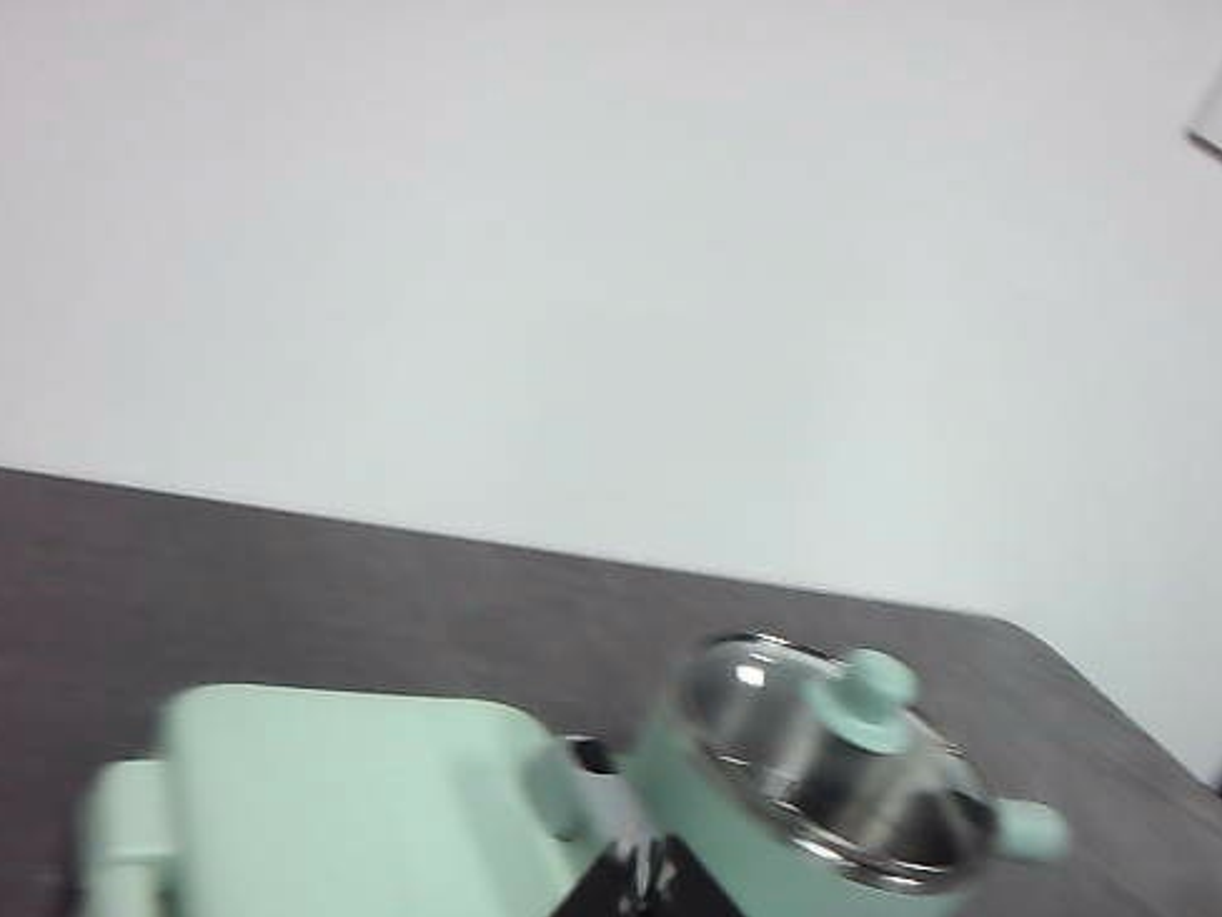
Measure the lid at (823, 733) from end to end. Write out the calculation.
Real span ≈ 14.1 cm
Opposite edges: (727, 637), (962, 872)
Span in pixels = √((962 − 727)² + (872 − 637)²) = 332 px
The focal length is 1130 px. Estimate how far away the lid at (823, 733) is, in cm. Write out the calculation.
Depth = focal length × real span / span in pixels = 1130 × 14.1 / 332 = 48.0 cm
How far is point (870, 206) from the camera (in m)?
0.826
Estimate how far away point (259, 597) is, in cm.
66.8
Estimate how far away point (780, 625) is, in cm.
94.1
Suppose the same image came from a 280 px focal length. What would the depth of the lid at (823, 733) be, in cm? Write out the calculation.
Depth = focal length × real span / span in pixels = 280 × 14.1 / 332 = 11.9 cm
